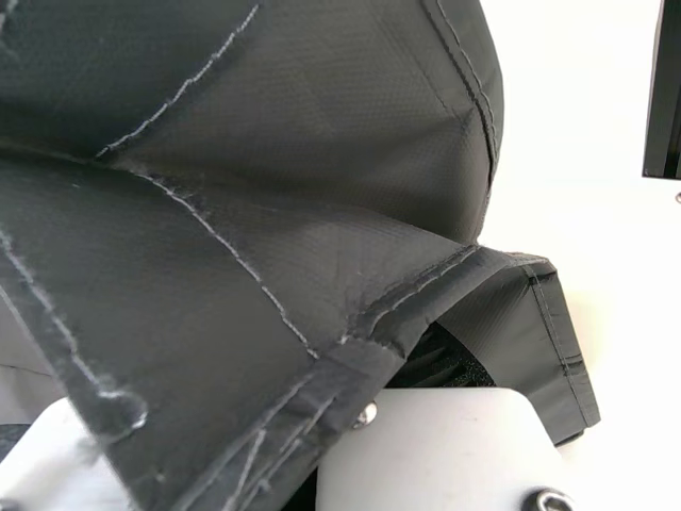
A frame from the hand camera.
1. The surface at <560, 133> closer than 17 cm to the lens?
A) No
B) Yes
A)
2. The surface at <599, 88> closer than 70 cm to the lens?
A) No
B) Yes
B)
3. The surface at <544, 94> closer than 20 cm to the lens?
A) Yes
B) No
B)
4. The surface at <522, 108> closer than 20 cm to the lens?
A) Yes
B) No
B)
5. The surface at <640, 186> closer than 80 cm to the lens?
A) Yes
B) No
A)
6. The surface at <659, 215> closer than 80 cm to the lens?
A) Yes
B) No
A)
